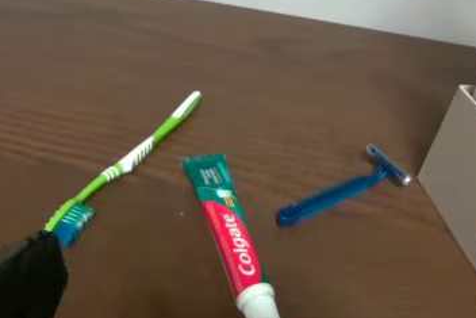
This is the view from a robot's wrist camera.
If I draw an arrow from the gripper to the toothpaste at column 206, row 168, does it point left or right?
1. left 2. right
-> 1
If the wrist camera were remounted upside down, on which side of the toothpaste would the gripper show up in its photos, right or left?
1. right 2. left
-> 2
